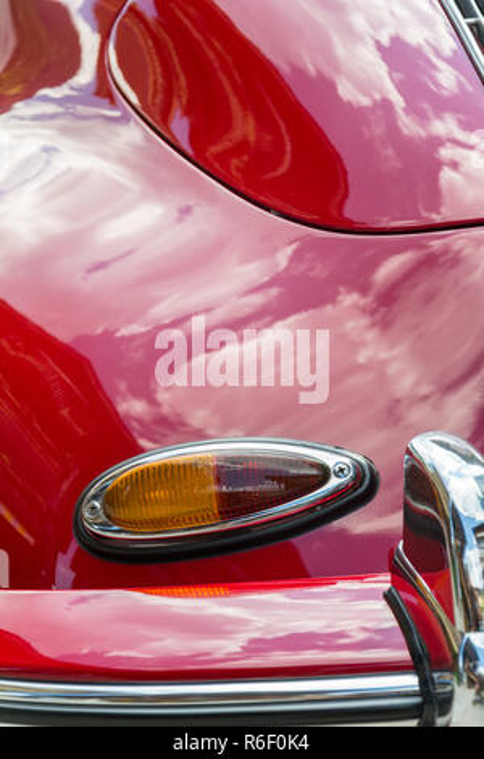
<question>Report the depth value at the surface at (33, 97).
A: 918 mm B: 592 mm</question>
<answer>A: 918 mm</answer>
<question>Is the separation between the amber turn signal light at (215, 498) and the camera under 2000 mm?
A: No B: Yes</question>
<answer>B: Yes</answer>
<question>From the camera, how far is the orange indicator lens at (208, 490)?
A: 757 mm B: 1136 mm</question>
<answer>A: 757 mm</answer>
<question>depth from camera for the chrome light bezel at (229, 532)
A: 1499 mm B: 1065 mm C: 757 mm D: 2109 mm</question>
<answer>C: 757 mm</answer>
